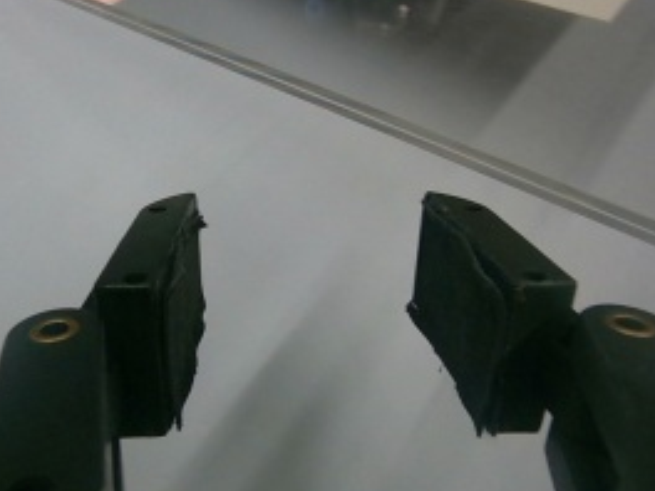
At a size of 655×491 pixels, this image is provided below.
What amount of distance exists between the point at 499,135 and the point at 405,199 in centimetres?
4.9

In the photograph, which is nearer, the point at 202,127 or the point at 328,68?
the point at 202,127

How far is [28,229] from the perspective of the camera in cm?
14.0

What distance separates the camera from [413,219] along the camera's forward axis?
0.164 metres

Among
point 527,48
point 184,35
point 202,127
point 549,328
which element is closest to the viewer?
point 549,328

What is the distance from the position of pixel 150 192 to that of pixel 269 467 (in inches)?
3.32

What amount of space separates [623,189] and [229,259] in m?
0.132

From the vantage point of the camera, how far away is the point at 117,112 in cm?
17.1

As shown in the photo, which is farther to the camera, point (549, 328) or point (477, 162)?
point (477, 162)

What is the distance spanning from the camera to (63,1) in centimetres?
20.0

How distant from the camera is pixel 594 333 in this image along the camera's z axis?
74 mm

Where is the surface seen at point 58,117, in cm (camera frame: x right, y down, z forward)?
(-8.6, -4.1, 16.6)

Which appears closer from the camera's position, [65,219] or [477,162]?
[65,219]

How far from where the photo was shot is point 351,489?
0.117 m

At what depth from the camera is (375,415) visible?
0.420 ft

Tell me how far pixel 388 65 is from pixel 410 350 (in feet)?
0.378

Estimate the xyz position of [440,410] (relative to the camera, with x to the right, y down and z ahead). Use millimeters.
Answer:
(27, 40, 131)

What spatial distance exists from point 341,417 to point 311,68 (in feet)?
0.420

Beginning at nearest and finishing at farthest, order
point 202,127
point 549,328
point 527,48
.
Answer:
point 549,328 < point 202,127 < point 527,48

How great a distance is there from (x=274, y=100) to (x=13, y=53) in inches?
3.64

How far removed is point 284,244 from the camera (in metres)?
0.151

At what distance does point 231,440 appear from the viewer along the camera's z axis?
0.118 m

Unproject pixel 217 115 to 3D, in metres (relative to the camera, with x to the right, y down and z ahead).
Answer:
(-0.037, -0.043, 0.177)
